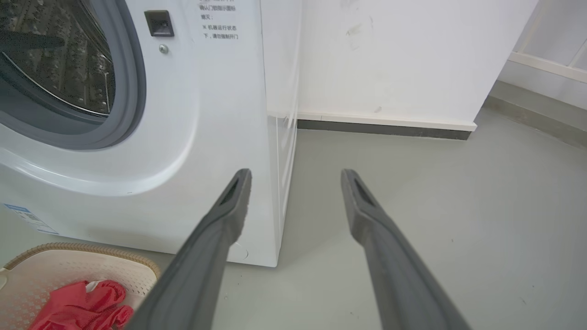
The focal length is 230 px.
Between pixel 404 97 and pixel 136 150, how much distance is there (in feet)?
2.722

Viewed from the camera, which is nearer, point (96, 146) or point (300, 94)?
point (96, 146)

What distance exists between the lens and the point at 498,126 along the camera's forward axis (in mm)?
973

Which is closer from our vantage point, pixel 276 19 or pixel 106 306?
pixel 276 19

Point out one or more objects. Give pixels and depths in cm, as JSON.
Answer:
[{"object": "dark skirting", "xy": [385, 128], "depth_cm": 90.2}, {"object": "basket", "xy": [69, 263], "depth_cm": 40.6}, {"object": "red garment", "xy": [85, 306], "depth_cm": 36.2}, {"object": "grey door seal", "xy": [133, 91], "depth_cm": 25.3}]

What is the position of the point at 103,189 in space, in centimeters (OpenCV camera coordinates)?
(-31.6, 4.5, 37.1)

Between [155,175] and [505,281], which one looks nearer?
[155,175]

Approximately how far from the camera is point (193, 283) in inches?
2.39

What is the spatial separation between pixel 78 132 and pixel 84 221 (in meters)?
0.227

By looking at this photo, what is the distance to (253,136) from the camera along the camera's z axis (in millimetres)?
256

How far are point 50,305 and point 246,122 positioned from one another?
1.552ft

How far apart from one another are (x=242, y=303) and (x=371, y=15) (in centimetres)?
83.0

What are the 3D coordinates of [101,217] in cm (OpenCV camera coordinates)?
(-36.8, 10.7, 42.4)

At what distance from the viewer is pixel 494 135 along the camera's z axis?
91.8cm

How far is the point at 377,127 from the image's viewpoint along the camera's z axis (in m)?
0.906

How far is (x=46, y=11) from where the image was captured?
450mm

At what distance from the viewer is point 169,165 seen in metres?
0.318

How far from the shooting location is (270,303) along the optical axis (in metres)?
0.455
